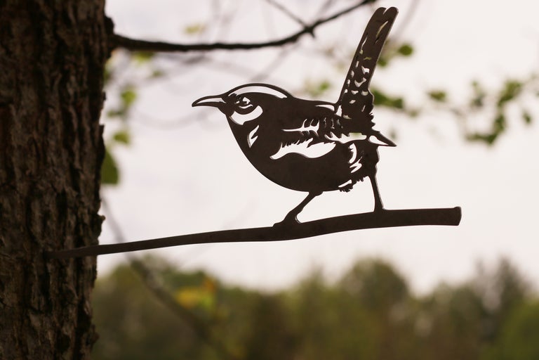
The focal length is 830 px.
Prompt: Calculate the distance from pixel x=95, y=38 to the metal branch seen at x=281, y=232. Answer in centimeters.
Response: 17.8

Prompt: Guess how far pixel x=95, y=38 is from the lens. Answer in centimeters.
Response: 51.2

Prompt: i need the depth for the metal branch seen at x=281, y=232
Answer in centimeters.
Response: 44.1

Prompt: What's the z-distance of pixel x=38, y=74 from the camera in centimeters?
Response: 47.9

Prompt: does pixel x=297, y=117 exceed 60 centimetres in distance from the camera
Response: no

Prompt: I need to know: is pixel x=13, y=31 over 20 centimetres from the camera?
Response: yes

Prompt: Now find how far pixel x=13, y=31 is from pixel x=38, y=74. Answer in centimeters.
Response: 2.8

